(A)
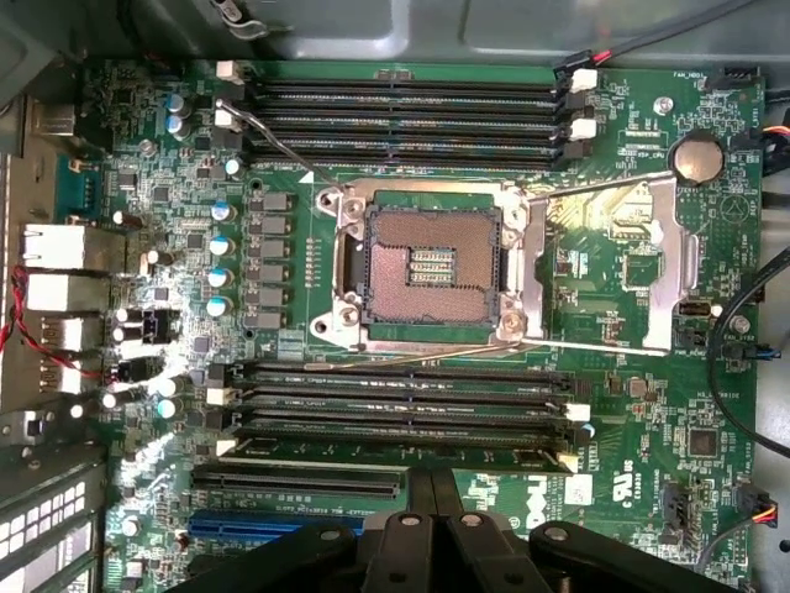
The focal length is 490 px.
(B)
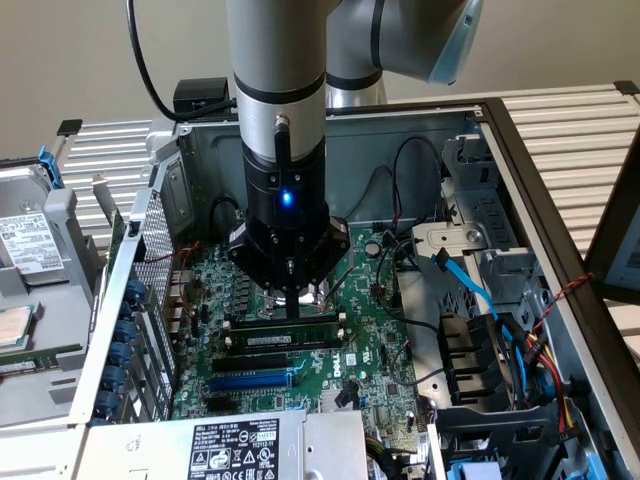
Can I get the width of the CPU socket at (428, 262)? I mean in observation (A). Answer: About 7 cm.
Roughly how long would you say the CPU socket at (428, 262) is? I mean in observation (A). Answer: About 14 cm.
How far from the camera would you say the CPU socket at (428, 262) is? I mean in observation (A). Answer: About 21 cm.
